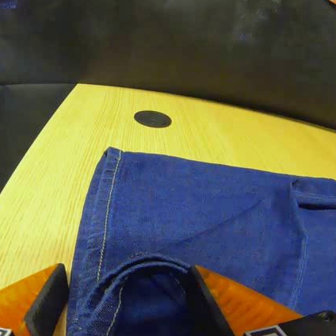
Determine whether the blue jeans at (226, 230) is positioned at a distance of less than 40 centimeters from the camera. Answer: Yes
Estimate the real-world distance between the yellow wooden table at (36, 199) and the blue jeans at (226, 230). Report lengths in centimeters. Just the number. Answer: 16.3
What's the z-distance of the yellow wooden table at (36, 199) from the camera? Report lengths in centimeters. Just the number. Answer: 19.7
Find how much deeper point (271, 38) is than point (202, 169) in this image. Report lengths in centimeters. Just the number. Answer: 12.7
